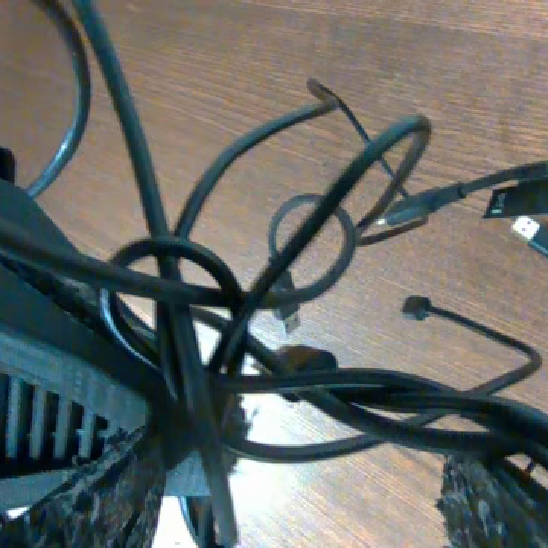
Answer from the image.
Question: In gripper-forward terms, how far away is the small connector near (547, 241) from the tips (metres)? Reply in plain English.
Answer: Depth-wise, along the approach, the small connector near (547, 241) lies in front of the fingers by 0.192 m.

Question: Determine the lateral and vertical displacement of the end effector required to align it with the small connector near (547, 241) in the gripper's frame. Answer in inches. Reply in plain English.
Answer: To line the gripper up with the small connector near (547, 241) in its own frame, it should move 5.2 in right and 1.1 in down.

